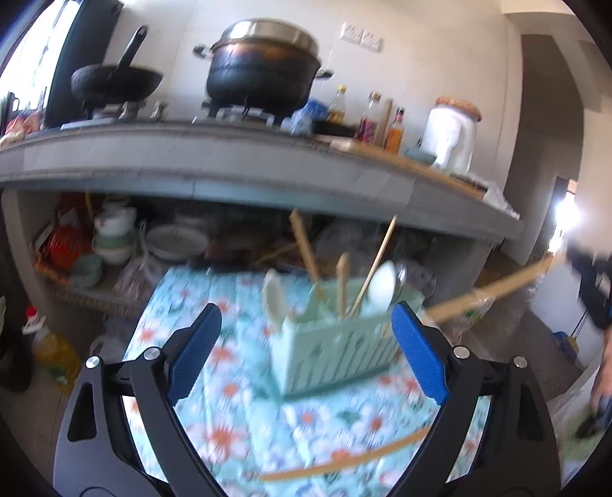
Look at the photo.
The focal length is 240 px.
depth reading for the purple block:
not visible
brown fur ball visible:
0
big black pot position in the image:
(263, 77)
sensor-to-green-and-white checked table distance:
no green-and-white checked table visible
3D dist the surface at (253, 191) to the surface at (213, 268):
7.6 inches
